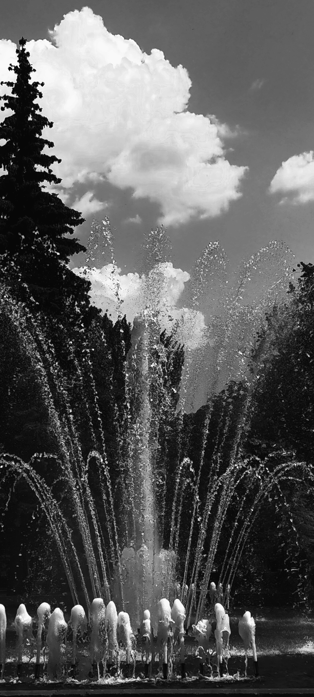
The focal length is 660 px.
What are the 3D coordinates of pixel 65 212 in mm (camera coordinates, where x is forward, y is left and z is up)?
(27349, 3783, 5618)

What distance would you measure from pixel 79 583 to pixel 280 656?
578 inches

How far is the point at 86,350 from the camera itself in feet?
81.9

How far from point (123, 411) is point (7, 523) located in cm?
585

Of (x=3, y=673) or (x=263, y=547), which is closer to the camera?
(x=3, y=673)

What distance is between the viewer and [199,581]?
961 inches

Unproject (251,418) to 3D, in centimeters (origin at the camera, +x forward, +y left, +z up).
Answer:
(2521, -360, -266)

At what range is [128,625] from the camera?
8.70m

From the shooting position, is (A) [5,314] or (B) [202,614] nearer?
(B) [202,614]

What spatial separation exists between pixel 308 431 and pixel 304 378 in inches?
78.8

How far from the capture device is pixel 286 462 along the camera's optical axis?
23.0 m

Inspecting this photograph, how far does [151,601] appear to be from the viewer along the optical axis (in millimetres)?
13727

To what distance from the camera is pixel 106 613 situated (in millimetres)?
8355

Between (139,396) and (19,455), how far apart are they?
5.10 meters

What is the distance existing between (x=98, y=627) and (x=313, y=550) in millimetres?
16336

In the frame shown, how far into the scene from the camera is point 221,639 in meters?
8.60

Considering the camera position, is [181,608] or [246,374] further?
[246,374]

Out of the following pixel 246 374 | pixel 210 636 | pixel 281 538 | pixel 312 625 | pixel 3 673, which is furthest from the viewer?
pixel 246 374

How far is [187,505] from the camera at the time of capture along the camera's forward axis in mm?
23769

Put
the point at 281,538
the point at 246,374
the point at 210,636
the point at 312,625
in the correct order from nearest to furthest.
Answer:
the point at 210,636
the point at 312,625
the point at 281,538
the point at 246,374

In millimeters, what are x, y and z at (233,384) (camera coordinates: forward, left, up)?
(26375, -3046, -1456)

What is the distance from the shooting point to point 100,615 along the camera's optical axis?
8.34m

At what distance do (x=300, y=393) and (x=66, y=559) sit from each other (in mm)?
10394
